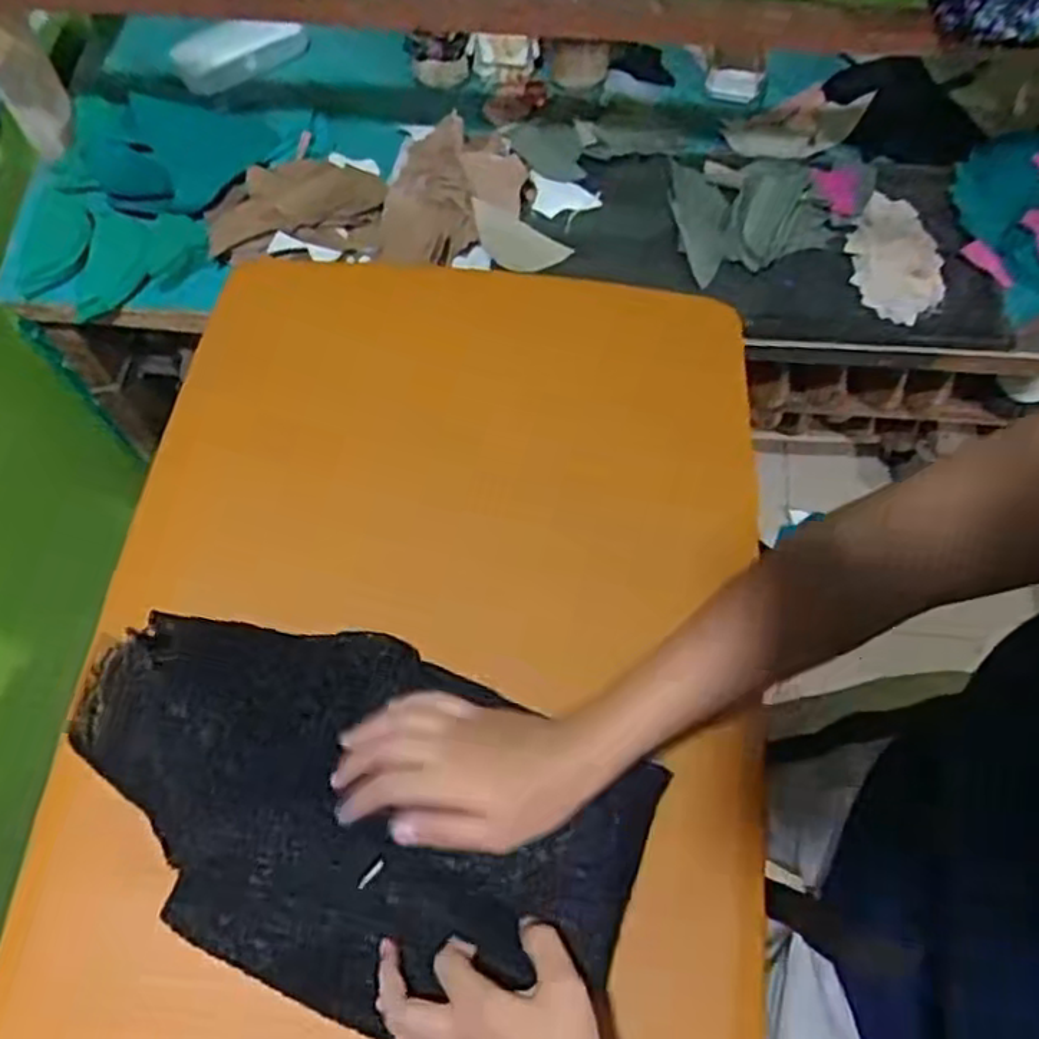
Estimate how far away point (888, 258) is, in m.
0.912
